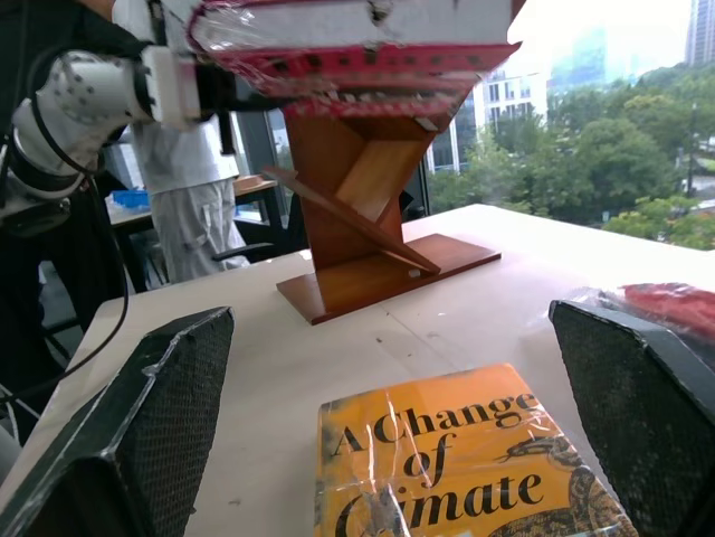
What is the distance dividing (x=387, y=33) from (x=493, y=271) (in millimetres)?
412

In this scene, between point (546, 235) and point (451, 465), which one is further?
point (546, 235)

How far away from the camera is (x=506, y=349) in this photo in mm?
398

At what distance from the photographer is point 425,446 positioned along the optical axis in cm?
27.5

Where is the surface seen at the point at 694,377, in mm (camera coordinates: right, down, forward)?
(50, 16, 64)

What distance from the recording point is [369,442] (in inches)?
11.35

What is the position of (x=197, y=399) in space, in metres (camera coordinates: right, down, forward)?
(-0.028, 0.023, 0.079)

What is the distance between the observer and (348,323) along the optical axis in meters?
0.516

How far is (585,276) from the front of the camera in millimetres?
509

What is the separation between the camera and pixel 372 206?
57.6 cm

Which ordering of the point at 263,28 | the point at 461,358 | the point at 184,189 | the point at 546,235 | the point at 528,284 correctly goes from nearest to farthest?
the point at 263,28, the point at 461,358, the point at 528,284, the point at 546,235, the point at 184,189

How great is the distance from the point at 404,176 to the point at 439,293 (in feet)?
0.501

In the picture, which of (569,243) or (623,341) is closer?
(623,341)

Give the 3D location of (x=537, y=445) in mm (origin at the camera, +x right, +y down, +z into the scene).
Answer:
(109, 103, 257)

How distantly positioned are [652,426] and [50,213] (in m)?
0.528

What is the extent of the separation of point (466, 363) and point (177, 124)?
304 millimetres

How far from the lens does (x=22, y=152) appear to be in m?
0.389

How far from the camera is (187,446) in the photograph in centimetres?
7.4

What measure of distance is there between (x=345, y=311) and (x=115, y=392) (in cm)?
47.9

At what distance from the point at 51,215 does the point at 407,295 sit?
1.334 ft

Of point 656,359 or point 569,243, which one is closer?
point 656,359

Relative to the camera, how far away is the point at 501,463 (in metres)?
0.250

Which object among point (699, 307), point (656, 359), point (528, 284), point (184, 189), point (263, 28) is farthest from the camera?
point (184, 189)
